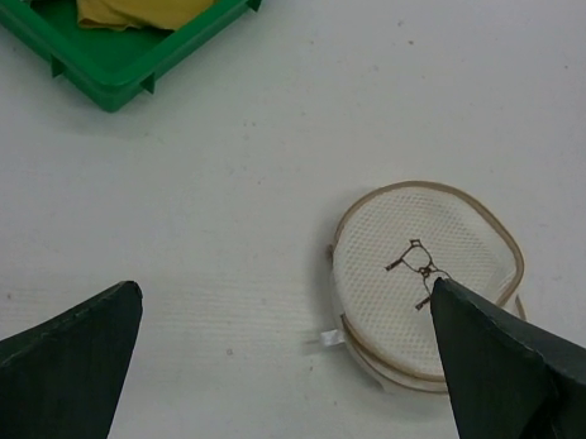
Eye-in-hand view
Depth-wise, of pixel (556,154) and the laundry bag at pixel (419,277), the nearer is the laundry bag at pixel (419,277).
